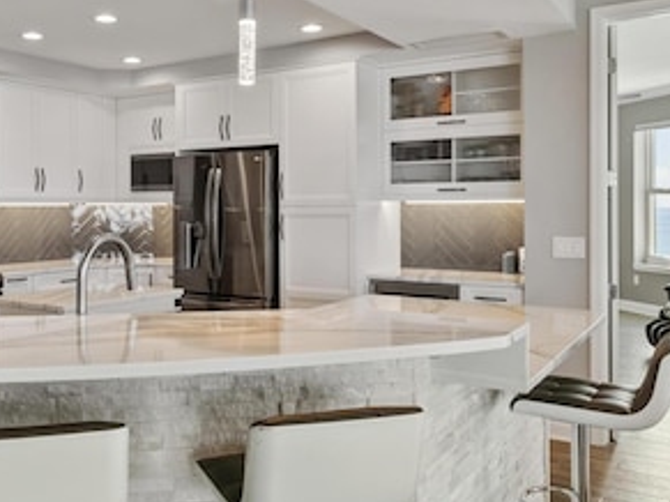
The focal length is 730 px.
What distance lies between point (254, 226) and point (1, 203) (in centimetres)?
187

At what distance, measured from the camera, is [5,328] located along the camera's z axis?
1825 millimetres

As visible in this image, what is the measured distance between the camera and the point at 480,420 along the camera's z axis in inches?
103

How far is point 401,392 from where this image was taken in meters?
2.03

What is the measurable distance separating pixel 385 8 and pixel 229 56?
1987 mm

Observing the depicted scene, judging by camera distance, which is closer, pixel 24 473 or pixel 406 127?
pixel 24 473

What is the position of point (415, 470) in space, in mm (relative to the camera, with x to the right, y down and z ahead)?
(167, 491, 1734)

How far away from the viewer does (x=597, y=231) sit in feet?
13.6

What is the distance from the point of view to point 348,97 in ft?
16.1

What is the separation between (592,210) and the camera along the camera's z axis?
416cm

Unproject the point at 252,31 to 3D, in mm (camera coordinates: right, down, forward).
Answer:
(-247, -649, 2115)

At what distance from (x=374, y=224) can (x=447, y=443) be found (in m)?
2.92

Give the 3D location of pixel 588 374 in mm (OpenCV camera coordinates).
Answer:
(1310, 648, 4289)

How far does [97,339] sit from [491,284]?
330 cm

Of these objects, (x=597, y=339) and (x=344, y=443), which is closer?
(x=344, y=443)

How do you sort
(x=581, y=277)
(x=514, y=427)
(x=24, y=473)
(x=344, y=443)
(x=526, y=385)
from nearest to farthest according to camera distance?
(x=24, y=473)
(x=344, y=443)
(x=526, y=385)
(x=514, y=427)
(x=581, y=277)

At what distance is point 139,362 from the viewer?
143 centimetres

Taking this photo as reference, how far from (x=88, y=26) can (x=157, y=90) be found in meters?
1.39

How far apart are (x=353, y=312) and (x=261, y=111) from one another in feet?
10.3

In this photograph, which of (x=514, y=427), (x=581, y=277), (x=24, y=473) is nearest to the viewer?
(x=24, y=473)

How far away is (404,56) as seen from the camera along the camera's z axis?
483 cm

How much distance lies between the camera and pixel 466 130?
4.76 m
